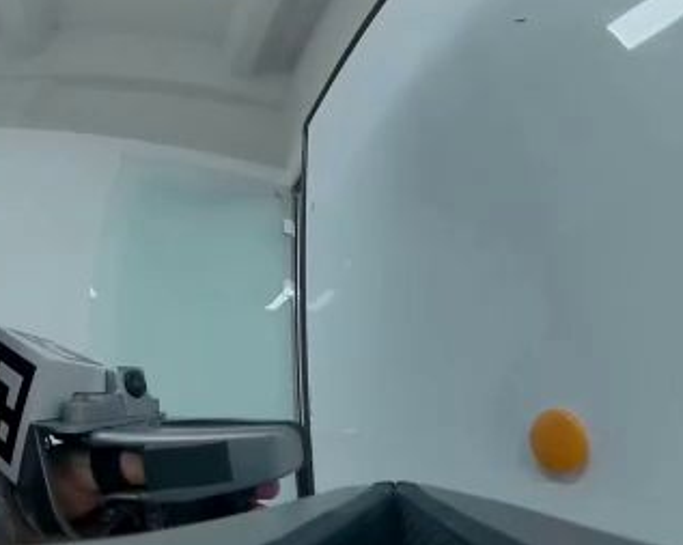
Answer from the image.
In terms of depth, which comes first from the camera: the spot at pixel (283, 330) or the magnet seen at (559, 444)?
The magnet seen at (559, 444).

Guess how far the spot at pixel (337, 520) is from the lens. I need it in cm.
~7.0 centimetres.

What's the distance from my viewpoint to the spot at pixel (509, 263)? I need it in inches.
~6.8 inches.

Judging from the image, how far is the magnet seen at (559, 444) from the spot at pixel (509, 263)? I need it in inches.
~4.0 inches.

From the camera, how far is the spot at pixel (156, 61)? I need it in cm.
~199.3 centimetres.

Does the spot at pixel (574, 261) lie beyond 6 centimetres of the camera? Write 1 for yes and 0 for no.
1

